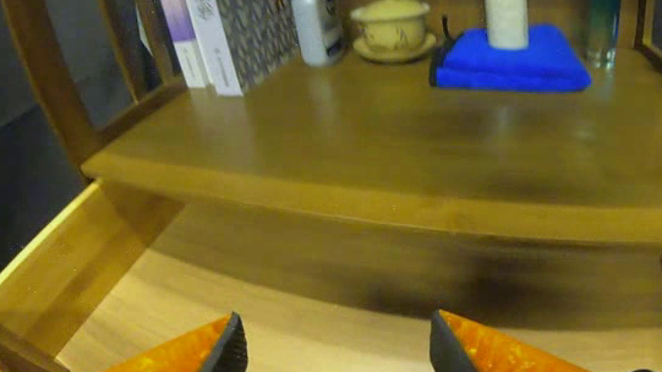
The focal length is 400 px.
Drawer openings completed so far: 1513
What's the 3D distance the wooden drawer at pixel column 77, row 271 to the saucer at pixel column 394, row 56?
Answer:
Between the wooden drawer at pixel column 77, row 271 and the saucer at pixel column 394, row 56, the distance is 38.6 centimetres.
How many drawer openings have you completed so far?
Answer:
1513 drawer openings
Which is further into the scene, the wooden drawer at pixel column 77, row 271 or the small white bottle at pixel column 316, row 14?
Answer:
Of the wooden drawer at pixel column 77, row 271 and the small white bottle at pixel column 316, row 14, the one sitting further away is the small white bottle.
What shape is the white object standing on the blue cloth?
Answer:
Cylindrical
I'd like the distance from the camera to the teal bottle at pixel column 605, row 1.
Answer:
The teal bottle at pixel column 605, row 1 is at a depth of 27.2 centimetres.
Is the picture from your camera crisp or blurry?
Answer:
Somewhat blurry
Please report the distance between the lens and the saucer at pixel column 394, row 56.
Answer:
Along the camera's viewing axis, the saucer at pixel column 394, row 56 is 38.0 centimetres out.
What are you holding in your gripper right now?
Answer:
Nothing
